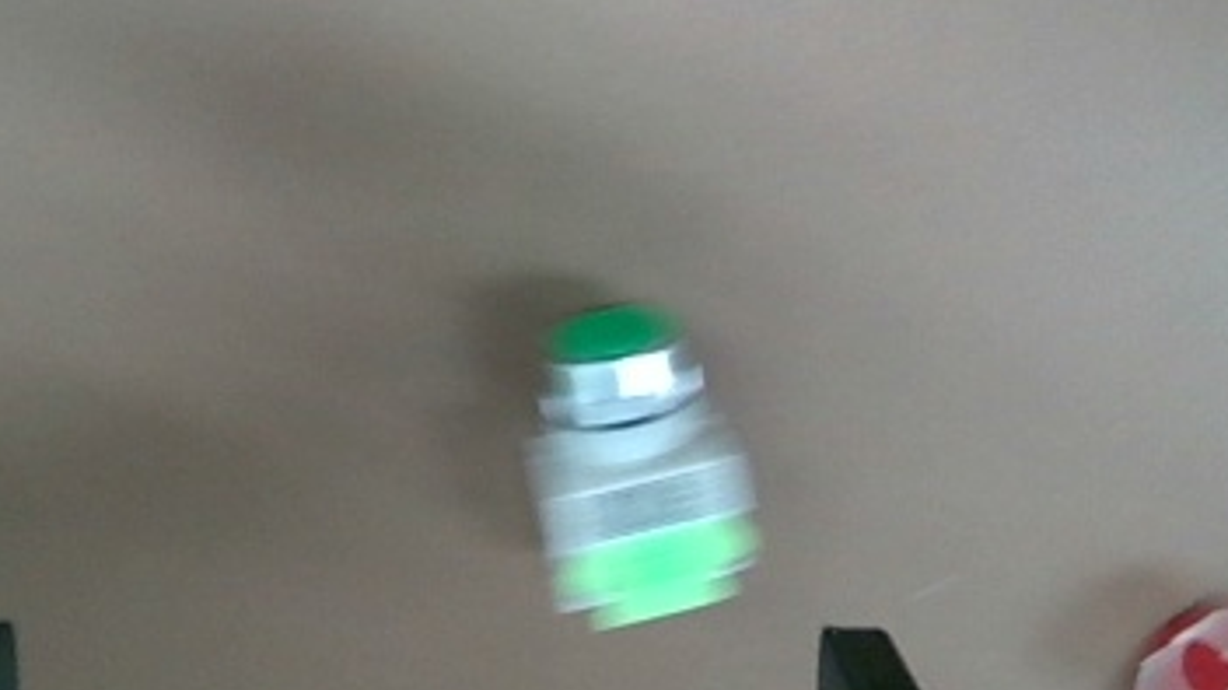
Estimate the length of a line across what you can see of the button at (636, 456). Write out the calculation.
True span: about 6.8 cm
Edges: (606, 306), (668, 615)
Span in the image = sqrt((668 - 606)^2 + (615 - 306)^2) = 315 px
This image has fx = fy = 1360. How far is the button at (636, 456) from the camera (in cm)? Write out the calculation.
Distance = focal length * true span / span in the image = 1360 * 6.8 / 315 = 29.4 cm
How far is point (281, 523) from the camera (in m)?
0.30
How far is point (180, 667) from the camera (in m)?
0.31
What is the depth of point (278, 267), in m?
0.29
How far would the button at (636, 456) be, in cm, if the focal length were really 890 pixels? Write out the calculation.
Distance = focal length * true span / span in the image = 890 * 6.8 / 315 = 19.2 cm
